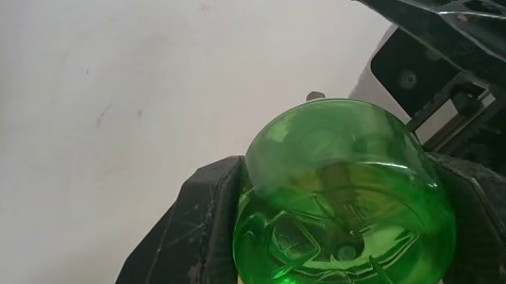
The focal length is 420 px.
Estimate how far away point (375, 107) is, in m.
0.093
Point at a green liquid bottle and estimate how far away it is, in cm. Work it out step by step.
Location: (342, 219)
Edges: (237, 209), (454, 217)
Apparent span = √((454 - 237)² + (217 - 209)²) = 217 px
Real span ≈ 4.1 cm
Depth = focal length × real span / apparent span = 420 × 4.1 / 217 = 7.9 cm
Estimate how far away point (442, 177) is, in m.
0.085
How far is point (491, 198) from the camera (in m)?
0.071
